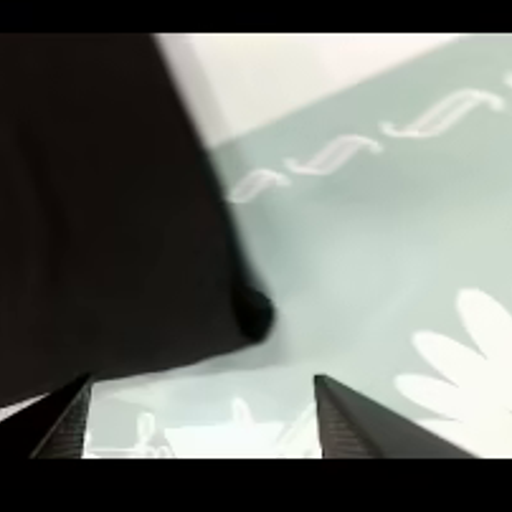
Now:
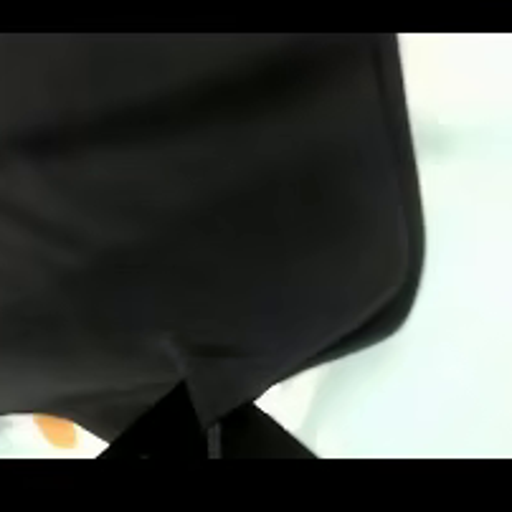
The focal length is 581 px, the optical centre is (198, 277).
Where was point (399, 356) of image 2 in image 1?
[287, 325]
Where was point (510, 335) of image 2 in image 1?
[359, 288]
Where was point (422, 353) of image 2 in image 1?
[302, 319]
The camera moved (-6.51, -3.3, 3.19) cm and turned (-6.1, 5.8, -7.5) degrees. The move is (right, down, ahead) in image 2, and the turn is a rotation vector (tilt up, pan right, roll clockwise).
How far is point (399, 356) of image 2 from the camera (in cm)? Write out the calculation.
In image 1: (287, 325)
Lens distortion: small
With the camera's turn undone = (287, 325) rotated by (6.1, -5.8, 7.5) degrees = (225, 270)
Disparity in x = 225 - 399 = -174 px
Pixels from centre = 225 - 198 = 27 px
Depth = (focal length × move right - pixels from centre × move ahead) / disparity = (581 × (-6.51) - 27 × 3.19) / (-174) = (-3782.31 - 86.13) / (-174) = -3868.44 / (-174) = 22.2 cm
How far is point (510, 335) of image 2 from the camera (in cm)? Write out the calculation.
In image 1: (359, 288)
Lens distortion: small
With the camera's turn undone = (359, 288) rotated by (6.1, -5.8, 7.5) degrees = (299, 243)
Disparity in x = 299 - 510 = -211 px
Pixels from centre = 299 - 198 = 101 px
Depth = (focal length × move right - pixels from centre × move ahead) / disparity = (581 × (-6.51) - 101 × 3.19) / (-211) = (-3782.31 - 322.19) / (-211) = -4104.5 / (-211) = 19.5 cm
